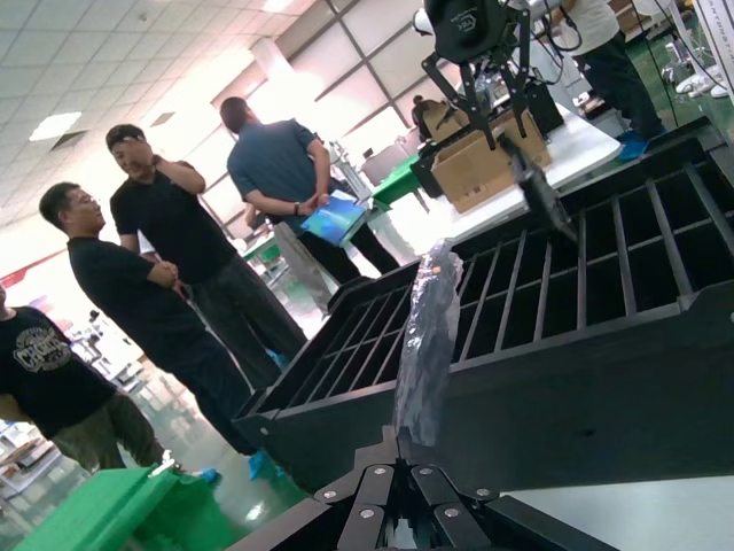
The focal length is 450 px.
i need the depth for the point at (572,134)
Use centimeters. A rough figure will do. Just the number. 137
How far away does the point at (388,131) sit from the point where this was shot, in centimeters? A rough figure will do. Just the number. 672
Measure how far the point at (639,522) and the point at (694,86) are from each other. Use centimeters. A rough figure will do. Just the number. 340
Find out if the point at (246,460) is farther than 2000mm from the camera Yes
